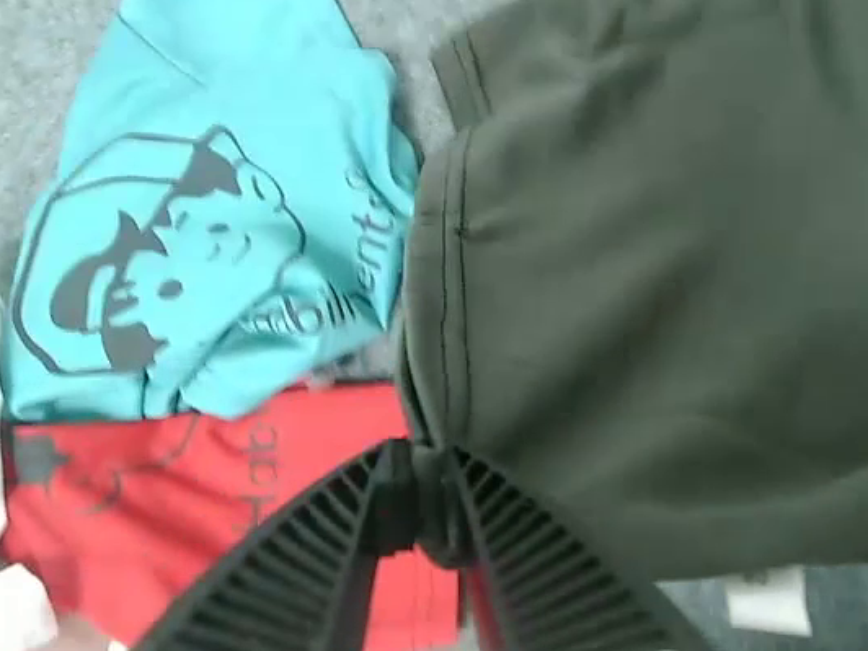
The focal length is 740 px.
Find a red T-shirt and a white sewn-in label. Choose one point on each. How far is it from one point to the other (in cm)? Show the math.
Red T-shirt: at (124, 509), depth ≈ 29.0 cm
White sewn-in label: at (766, 602), depth ≈ 26.5 cm
Difference in the image plane ≈ 24.0 cm
Depth difference = 29.0 - 26.5 = 2.5 cm
Straight-line distance = sqrt(difference in the image plane^2 + depth difference^2) = sqrt(24.0^2 + 2.5^2) = 24.1 cm
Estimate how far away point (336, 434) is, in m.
0.277
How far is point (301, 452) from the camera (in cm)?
28.1
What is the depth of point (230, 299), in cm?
28.2
